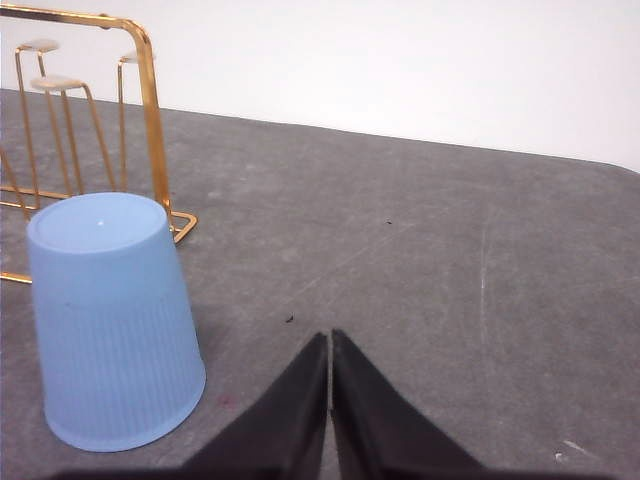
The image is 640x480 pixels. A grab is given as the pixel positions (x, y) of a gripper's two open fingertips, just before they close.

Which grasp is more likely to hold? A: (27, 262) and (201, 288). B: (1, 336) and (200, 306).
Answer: A

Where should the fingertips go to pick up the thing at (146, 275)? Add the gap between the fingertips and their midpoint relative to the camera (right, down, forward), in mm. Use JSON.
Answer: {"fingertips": [[5, 305], [203, 266]], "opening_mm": 84, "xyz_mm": [-101, 21, 212]}

